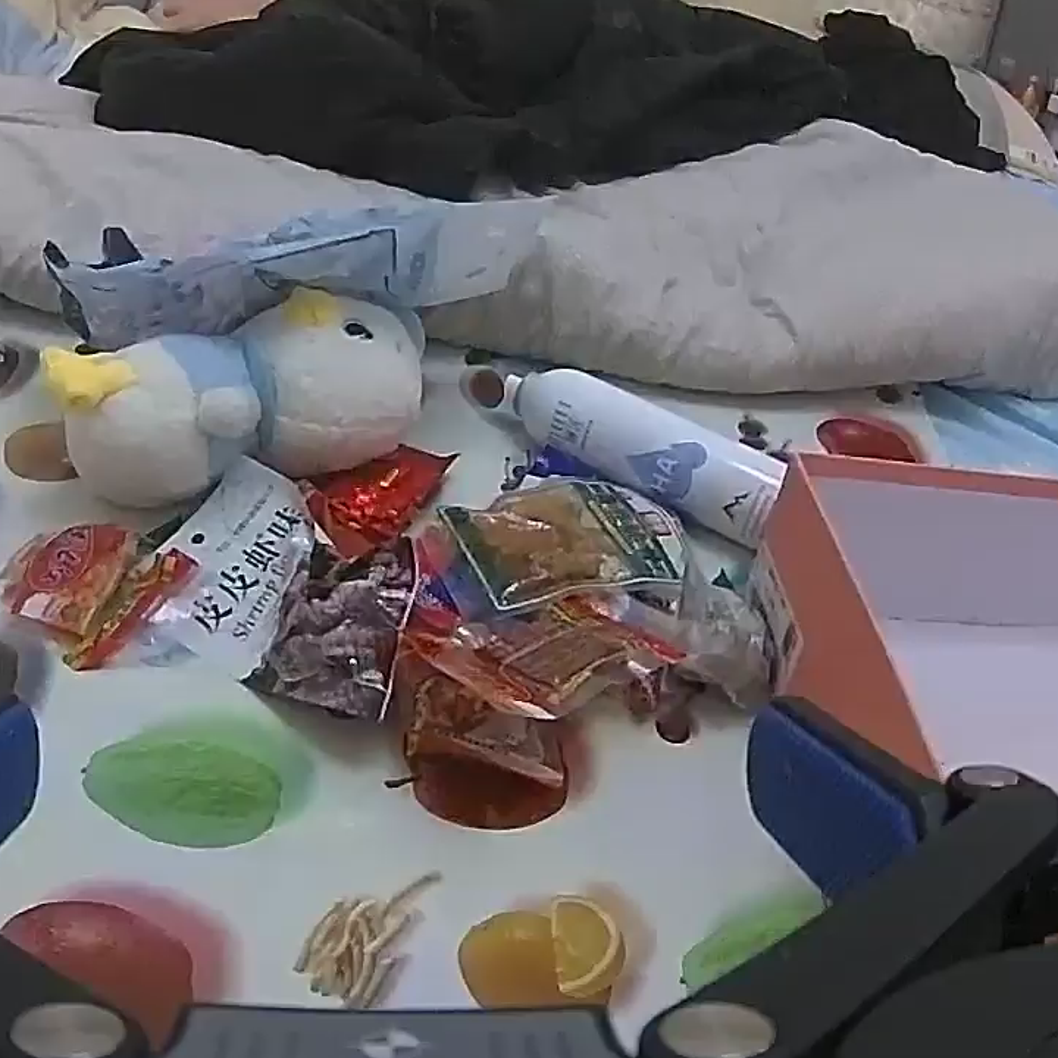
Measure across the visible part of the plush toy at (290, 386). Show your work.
Real size ≈ 23.0 cm
Edges: (65, 439), (420, 356)
Size in the image = √((420 − 65)² + (439 − 356)²) = 365 px
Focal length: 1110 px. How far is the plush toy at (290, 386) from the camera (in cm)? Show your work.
Depth = focal length × real size ÷ size in the image = 1110 × 23.0 ÷ 365 = 69.9 cm
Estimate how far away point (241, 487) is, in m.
0.649
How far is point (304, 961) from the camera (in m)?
0.421
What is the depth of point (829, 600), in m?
0.517
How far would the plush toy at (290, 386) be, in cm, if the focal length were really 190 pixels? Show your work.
Depth = focal length × real size ÷ size in the image = 190 × 23.0 ÷ 365 = 12.0 cm
